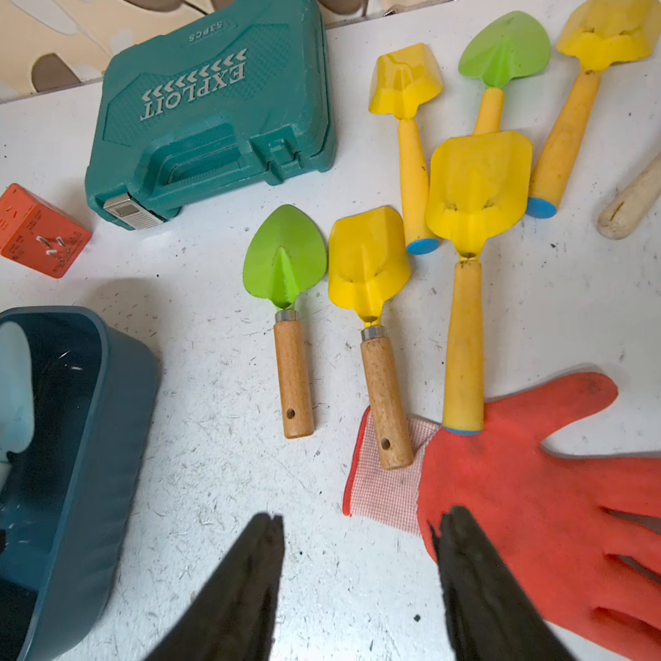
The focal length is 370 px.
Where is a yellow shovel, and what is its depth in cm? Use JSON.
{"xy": [481, 166], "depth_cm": 25.8}
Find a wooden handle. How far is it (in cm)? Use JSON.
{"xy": [621, 218], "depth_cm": 23.8}
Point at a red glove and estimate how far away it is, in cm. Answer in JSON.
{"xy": [540, 501], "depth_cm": 21.2}
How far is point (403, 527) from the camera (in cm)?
23.5
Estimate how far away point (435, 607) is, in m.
0.22
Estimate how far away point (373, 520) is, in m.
0.24
